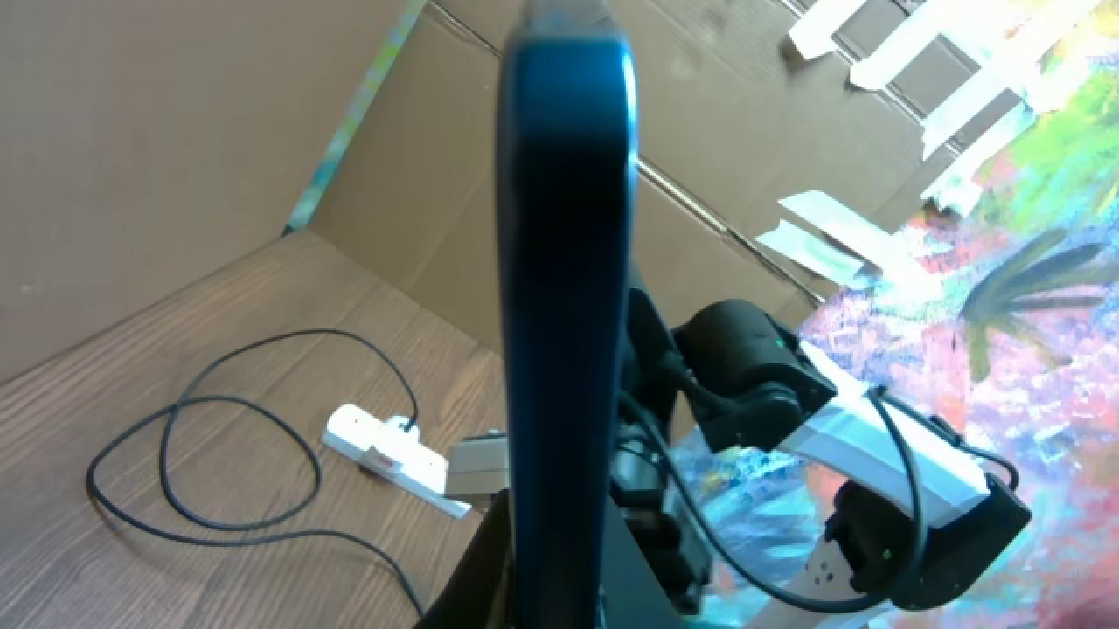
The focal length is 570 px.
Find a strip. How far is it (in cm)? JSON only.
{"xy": [791, 241], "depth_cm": 96.0}
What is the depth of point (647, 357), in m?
0.323
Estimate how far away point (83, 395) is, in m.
0.558
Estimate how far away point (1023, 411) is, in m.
1.056
